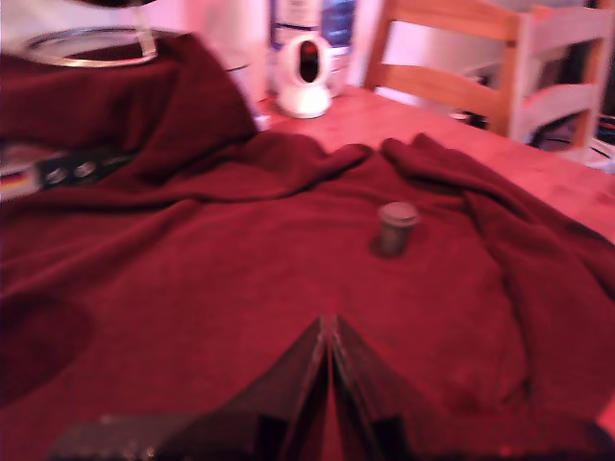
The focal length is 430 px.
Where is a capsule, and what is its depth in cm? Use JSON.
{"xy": [394, 228], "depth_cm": 39.6}
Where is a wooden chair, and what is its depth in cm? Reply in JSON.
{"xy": [442, 83], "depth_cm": 85.9}
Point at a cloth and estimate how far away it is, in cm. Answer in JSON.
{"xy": [191, 288], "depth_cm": 35.9}
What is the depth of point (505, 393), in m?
0.29
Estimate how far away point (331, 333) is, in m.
0.12
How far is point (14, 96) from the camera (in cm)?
38.3
